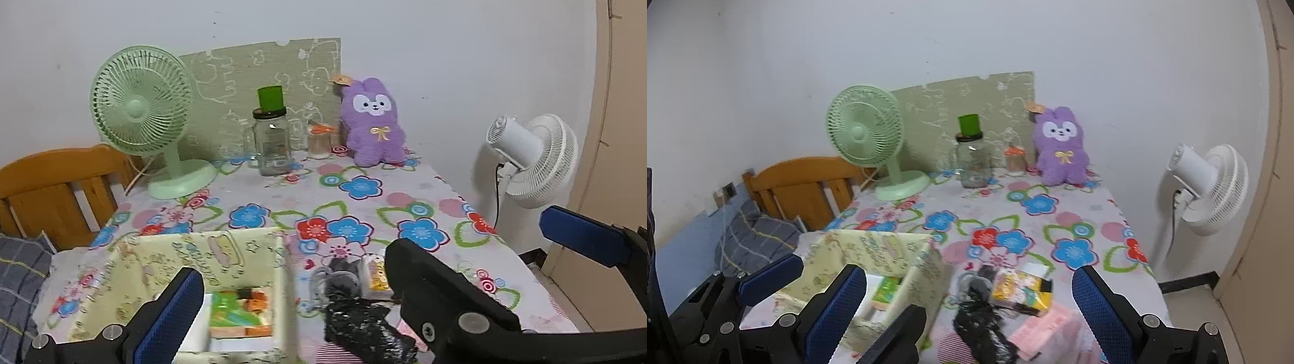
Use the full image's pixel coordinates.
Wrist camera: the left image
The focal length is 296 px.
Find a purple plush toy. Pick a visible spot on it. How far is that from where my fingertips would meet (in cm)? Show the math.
Where the fingertips would meet: pixel (318, 264), depth ≈ 13.1 cm
Purple plush toy: pixel (374, 124), depth ≈ 63.1 cm
Ahead = object depth - fingertip depth = 63.1 - 13.1 = 50.0 cm
Right of the fingertips ≈ 12.2 cm
Down from the fingertips ≈ -17.5 cm
Distance = √(ahead² + right² + down²) = √(50.0² + 12.2² + (-17.5)²) = 54.4 cm
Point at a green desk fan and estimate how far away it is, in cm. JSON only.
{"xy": [144, 112], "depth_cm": 44.3}
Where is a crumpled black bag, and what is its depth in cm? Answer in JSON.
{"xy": [365, 337], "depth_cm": 25.2}
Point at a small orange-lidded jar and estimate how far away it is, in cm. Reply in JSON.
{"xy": [319, 141], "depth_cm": 67.6}
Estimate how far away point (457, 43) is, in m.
0.68
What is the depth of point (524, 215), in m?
1.03
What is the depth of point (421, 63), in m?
0.70
